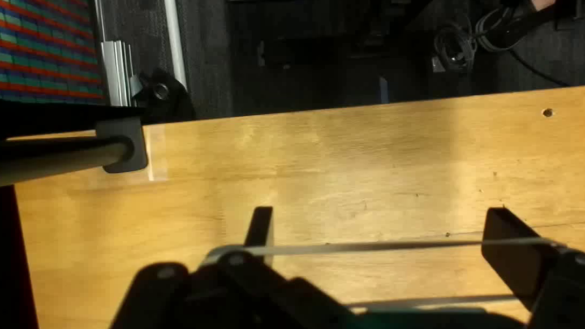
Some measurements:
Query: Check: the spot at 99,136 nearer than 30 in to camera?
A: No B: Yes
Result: B: Yes
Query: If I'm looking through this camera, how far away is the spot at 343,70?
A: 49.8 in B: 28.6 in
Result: A: 49.8 in
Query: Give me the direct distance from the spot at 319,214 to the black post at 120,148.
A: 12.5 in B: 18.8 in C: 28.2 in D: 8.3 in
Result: D: 8.3 in
